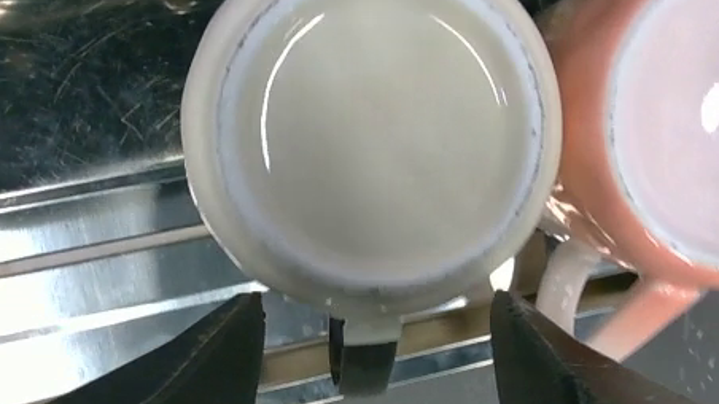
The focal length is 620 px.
**camera to the steel tray at (15, 266) distance pls
(Unit: centimeters) Reply in plain English.**
Roughly 20.2 cm.

**camera to the cream mug at (371, 116) distance pls
(Unit: centimeters) Reply in plain English.**
Roughly 12.8 cm.

**how far left or right do the fingers have to go to be in line with the cream mug at (371, 116)
(Unit: centimeters) Reply in plain English.**
Something like 0.1 cm left.

